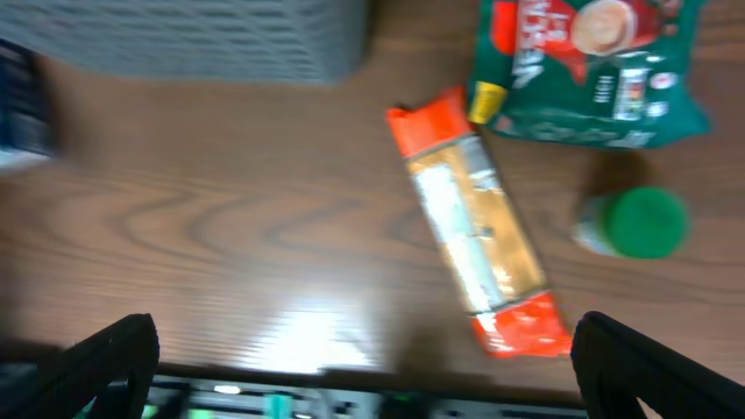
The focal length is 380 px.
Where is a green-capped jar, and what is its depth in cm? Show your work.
Position in the image: (632, 226)
Edges: (632, 190), (632, 257)
Span in pixels = 257 - 190 = 67 px
True span: about 6.1 cm
Depth = focal length * true span / span in pixels = 380 * 6.1 / 67 = 34.6 cm
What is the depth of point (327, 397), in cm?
40.4
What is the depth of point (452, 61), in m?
0.440
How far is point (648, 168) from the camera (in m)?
0.417
